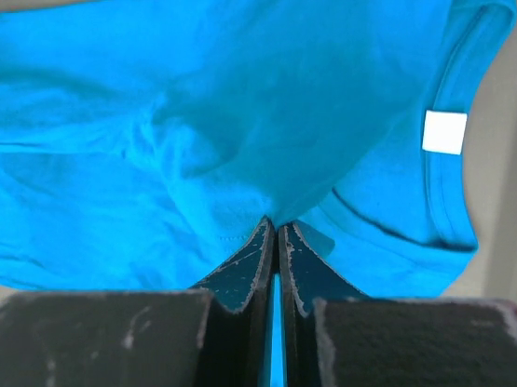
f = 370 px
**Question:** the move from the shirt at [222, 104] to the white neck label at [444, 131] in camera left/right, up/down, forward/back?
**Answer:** Right 14.7 centimetres, then down 2.2 centimetres, then back 2.5 centimetres.

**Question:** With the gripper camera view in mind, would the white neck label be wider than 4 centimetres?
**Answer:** No.

